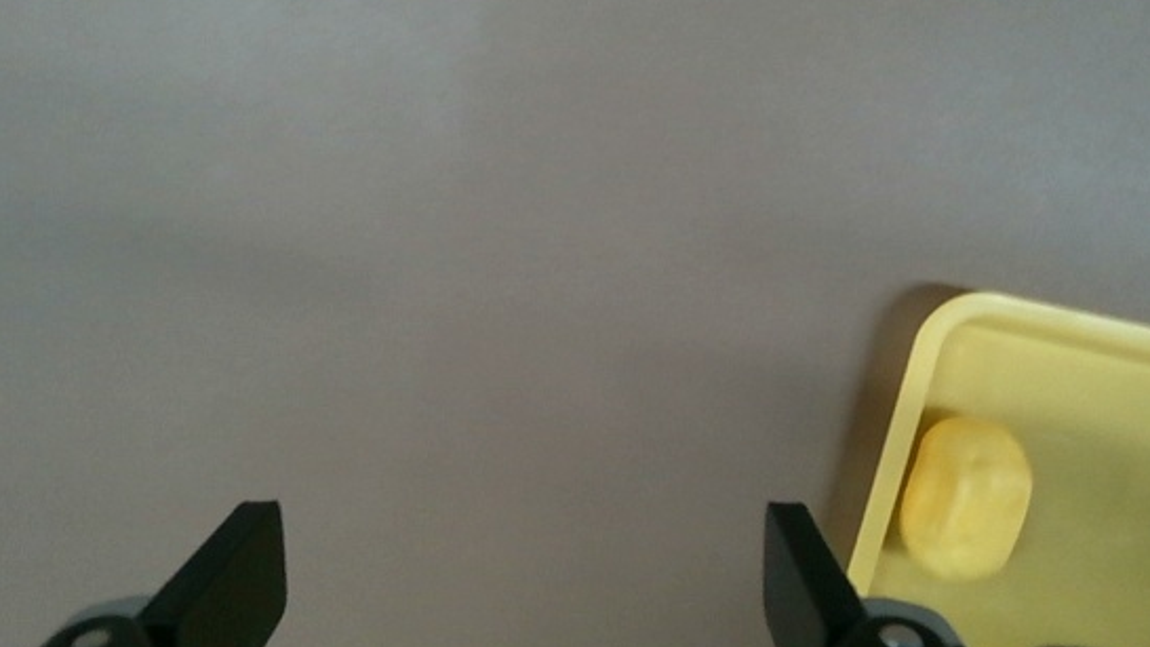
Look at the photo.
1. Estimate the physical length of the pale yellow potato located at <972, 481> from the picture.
~0.093 meters
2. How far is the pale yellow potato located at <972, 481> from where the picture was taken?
~0.439 meters
